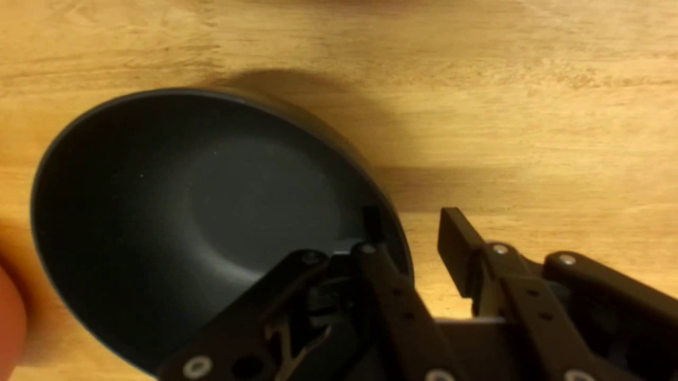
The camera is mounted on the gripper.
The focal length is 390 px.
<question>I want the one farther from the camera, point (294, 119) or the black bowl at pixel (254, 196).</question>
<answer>The black bowl at pixel (254, 196)</answer>
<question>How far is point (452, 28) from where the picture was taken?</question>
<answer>17.3 centimetres</answer>
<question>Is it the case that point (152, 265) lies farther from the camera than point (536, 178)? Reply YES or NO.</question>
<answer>YES</answer>
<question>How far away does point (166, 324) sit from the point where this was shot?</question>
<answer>23.0 centimetres</answer>
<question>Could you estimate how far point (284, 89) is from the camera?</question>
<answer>19.6 centimetres</answer>
